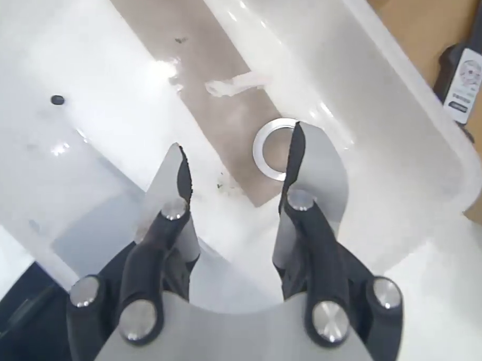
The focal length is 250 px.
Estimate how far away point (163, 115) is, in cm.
20.4
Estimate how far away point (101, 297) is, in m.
0.07
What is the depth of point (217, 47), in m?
0.20
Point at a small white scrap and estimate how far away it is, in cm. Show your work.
Pixel: (240, 85)
Endpoints: (208, 91), (268, 77)
Span in pixels = sqrt((268 - 208)^2 + (91 - 77)^2) = 62 px
Real span: about 4.9 cm
Distance from the camera = focal length * real span / span in pixels = 250 * 4.9 / 62 = 19.8 cm
